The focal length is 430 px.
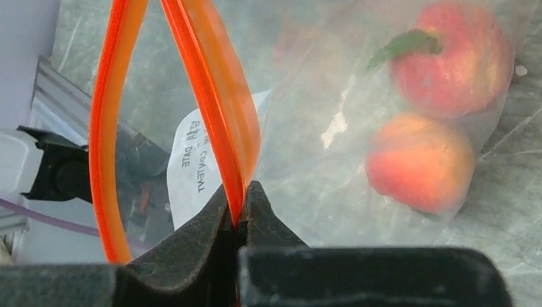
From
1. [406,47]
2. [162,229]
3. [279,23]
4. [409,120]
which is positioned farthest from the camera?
[162,229]

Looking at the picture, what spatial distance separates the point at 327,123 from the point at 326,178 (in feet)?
0.167

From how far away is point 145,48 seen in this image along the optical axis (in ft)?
1.743

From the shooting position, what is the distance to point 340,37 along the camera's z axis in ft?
1.232

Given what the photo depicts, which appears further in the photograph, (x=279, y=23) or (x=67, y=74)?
(x=67, y=74)

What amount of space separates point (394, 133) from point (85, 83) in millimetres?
488

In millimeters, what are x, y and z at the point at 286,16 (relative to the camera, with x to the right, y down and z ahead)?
(15, -130, 406)

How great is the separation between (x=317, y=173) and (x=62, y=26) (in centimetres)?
48.4

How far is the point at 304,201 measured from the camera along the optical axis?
416mm

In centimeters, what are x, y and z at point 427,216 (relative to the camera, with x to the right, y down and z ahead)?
(12.4, 5.0, 34.8)

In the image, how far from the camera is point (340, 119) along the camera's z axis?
0.385m

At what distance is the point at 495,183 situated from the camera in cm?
31.7

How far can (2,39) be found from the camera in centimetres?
62.6

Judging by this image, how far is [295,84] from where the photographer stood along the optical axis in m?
0.407

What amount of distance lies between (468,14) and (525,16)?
6.5 cm

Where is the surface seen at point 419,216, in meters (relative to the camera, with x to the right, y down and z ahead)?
(0.119, 0.050, 0.352)

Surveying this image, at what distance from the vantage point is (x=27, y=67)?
0.678 m

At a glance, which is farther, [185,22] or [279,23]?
[279,23]

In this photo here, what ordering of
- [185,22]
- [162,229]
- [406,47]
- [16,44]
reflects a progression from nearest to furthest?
[185,22], [406,47], [162,229], [16,44]

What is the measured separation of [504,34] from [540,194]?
0.114 metres

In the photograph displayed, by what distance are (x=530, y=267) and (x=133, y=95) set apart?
0.463 metres

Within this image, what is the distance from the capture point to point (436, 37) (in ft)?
0.844

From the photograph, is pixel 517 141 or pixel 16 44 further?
pixel 16 44
